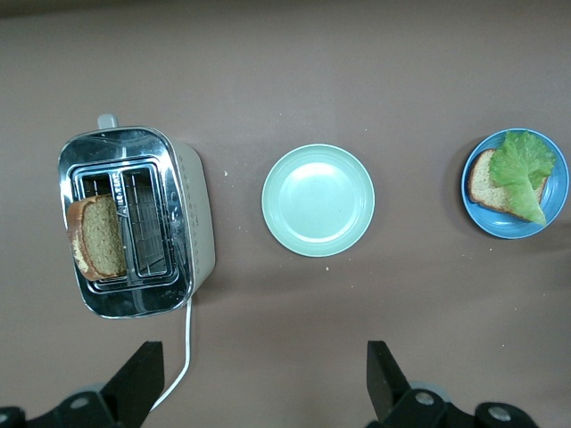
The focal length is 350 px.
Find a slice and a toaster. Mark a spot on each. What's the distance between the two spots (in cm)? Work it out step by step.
Slice: at (94, 232), depth ≈ 41.7 cm
Toaster: at (152, 173), depth ≈ 43.6 cm
Offset across the image ≈ 9.8 cm
Depth offset = 43.6 − 41.7 = 1.9 cm
Straight-line distance = √(offset across the image² + depth offset²) = √(9.8² + 1.9²) = 10.0 cm
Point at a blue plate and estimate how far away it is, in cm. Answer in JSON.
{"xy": [500, 225], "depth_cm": 63.2}
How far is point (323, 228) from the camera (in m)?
0.627
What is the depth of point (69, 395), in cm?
64.6
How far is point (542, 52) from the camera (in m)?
0.620
